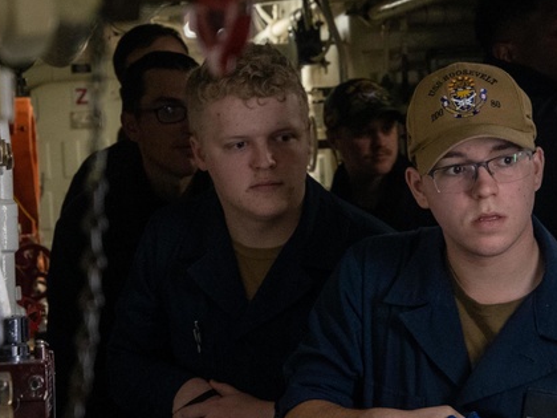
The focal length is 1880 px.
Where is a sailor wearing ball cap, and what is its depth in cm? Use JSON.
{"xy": [495, 366], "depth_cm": 254.0}
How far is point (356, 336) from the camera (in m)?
2.648
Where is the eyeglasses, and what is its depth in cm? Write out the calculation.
Pixel: (474, 170)
Edge pixels: (431, 181), (531, 161)
Size in pixels = sqrt((531 - 431)**2 + (181 - 161)**2) = 102 px
Real size ~ 14.0 cm
Depth = focal length * real size / size in pixels = 1880 * 14.0 / 102 = 258.0 cm
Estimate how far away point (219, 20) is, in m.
1.591
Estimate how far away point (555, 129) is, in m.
3.196
